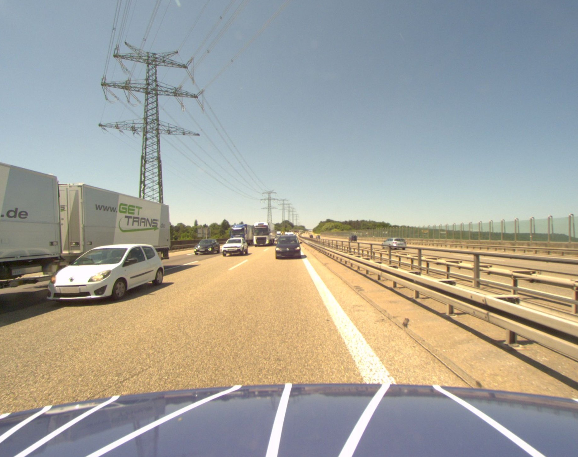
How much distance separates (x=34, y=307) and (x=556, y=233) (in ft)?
120

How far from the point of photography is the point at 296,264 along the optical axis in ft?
55.3

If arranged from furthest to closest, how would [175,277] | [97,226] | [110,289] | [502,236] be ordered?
[502,236] → [175,277] → [97,226] → [110,289]

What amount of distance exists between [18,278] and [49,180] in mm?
2974

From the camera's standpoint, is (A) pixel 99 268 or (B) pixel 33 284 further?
(B) pixel 33 284

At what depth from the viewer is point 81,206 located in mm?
9799

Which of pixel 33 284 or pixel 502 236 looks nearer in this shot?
pixel 33 284

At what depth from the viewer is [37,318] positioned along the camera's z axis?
256 inches

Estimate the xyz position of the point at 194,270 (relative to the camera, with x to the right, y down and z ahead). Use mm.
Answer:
(-5073, 2264, 15274)

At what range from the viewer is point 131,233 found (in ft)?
42.8

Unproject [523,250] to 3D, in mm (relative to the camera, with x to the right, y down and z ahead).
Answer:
(24326, 2363, 29948)

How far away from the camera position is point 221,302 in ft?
24.3

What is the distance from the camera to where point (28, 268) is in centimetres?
848

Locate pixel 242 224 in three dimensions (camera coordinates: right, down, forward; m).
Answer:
(-8.28, -0.65, 51.08)

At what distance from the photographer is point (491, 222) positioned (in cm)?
3506

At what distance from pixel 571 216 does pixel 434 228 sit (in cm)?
2393

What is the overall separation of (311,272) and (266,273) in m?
2.08

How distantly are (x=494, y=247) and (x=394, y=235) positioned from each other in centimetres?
3652

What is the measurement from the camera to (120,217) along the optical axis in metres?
12.2

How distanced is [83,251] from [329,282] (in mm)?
8459

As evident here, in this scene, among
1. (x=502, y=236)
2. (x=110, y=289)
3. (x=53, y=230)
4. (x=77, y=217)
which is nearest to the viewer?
(x=110, y=289)

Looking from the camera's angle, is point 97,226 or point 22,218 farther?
point 97,226

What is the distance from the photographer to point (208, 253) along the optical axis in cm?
3007
